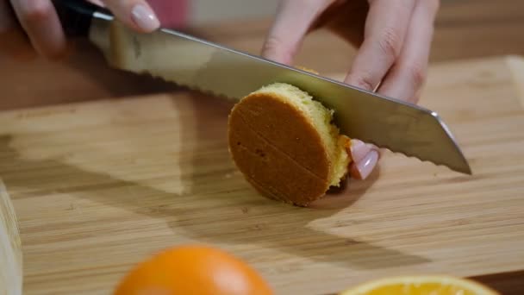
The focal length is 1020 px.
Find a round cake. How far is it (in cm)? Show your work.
Pixel: (287, 144)
Edge pixels: (240, 101), (337, 186)
Size in pixels = √((337 − 240)² + (186 − 101)²) = 129 px
Real size ≈ 6.0 cm
Depth = focal length × real size / size in pixels = 1020 × 6.0 / 129 = 47.4 cm
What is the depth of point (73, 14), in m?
0.527
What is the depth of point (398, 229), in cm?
47.5
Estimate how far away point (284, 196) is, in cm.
49.0
